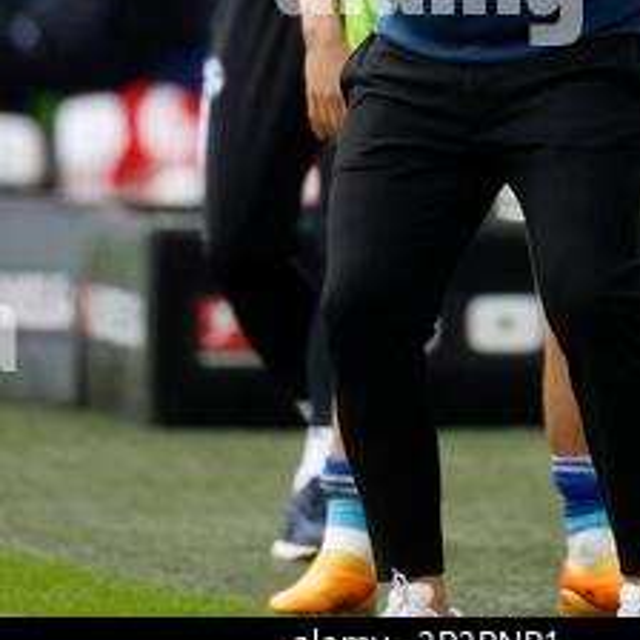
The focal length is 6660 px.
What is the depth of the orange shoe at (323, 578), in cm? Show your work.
Edge pixels: (270, 598), (375, 597)
Actual span across the view ≈ 18.5 cm
Span in pixels = √((375 − 270)² + (598 − 597)²) = 105 px
Distance = focal length × actual span / span in pixels = 6660 × 18.5 / 105 = 1173.4 cm
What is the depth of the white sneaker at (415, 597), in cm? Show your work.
Edge pixels: (380, 613), (460, 613)
Actual span across the view ≈ 12.6 cm
Span in pixels = 460 − 380 = 80 px
Distance = focal length × actual span / span in pixels = 6660 × 12.6 / 80 = 1049.0 cm
